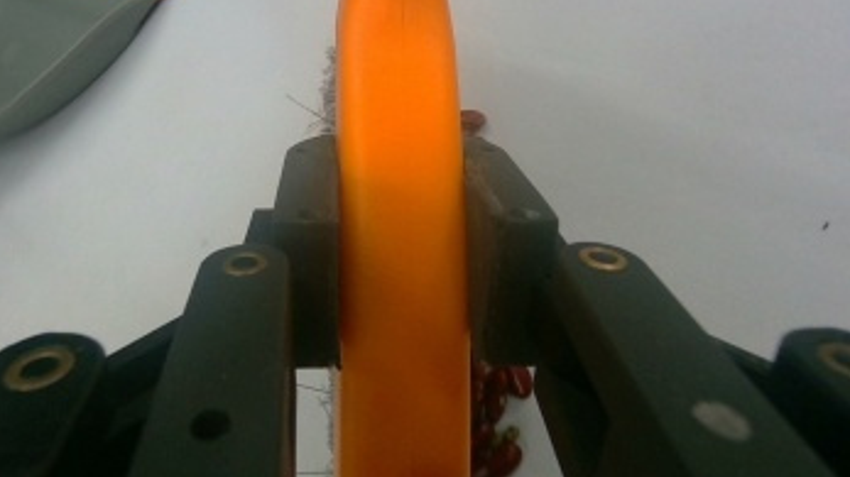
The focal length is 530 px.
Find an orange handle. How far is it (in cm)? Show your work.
Pixel: (400, 424)
Endpoints: (341, 185), (461, 185)
Size in the image = 461 − 341 = 120 px
True size ≈ 1.9 cm
Distance from the camera = focal length × true size ÷ size in the image = 530 × 1.9 ÷ 120 = 8.4 cm
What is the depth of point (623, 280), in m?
0.068
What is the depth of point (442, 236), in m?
0.084
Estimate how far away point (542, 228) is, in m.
0.073
